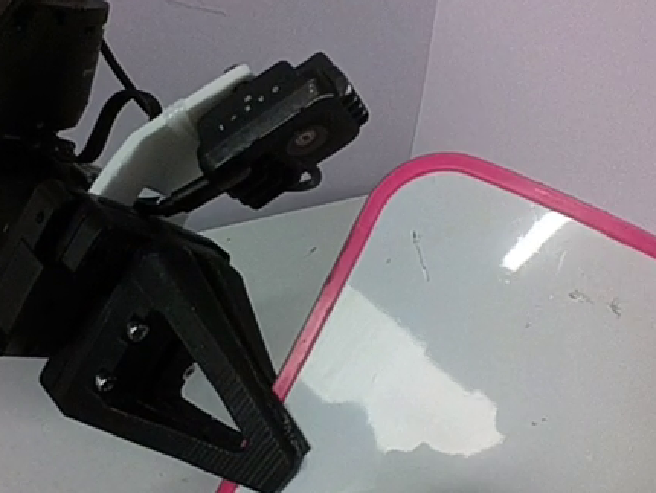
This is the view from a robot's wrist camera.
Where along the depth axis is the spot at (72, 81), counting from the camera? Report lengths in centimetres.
18.7 centimetres from the camera.
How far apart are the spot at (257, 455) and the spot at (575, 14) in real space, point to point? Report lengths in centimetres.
It's about 58.2 centimetres.
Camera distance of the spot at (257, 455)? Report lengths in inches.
Around 5.7 inches.
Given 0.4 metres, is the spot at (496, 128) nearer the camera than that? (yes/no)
no
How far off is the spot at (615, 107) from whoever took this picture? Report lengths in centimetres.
Maybe 51.2 centimetres.
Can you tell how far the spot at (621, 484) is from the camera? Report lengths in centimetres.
It's 11.3 centimetres away.
